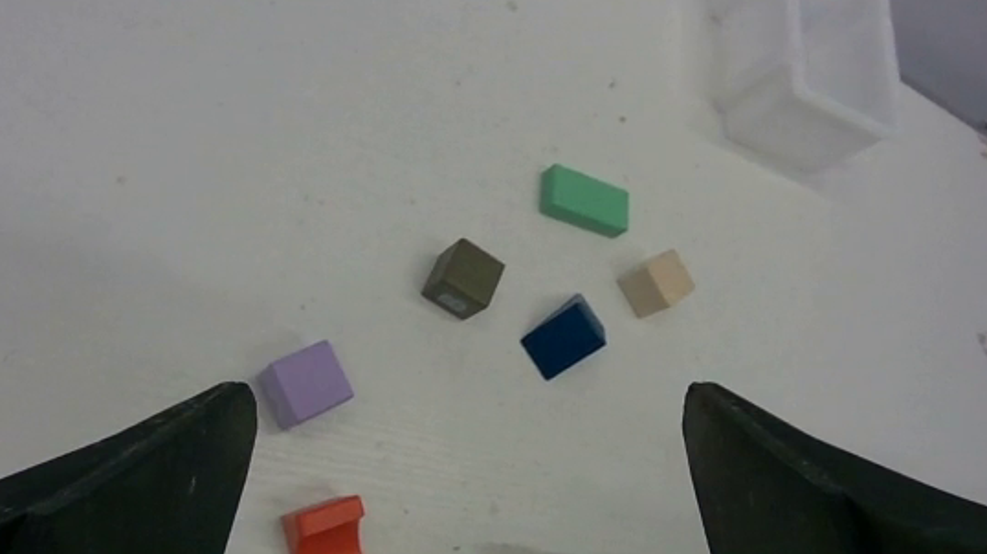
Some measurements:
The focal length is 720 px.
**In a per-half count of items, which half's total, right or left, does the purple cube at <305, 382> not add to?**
Right

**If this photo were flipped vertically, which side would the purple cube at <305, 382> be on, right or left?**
Left

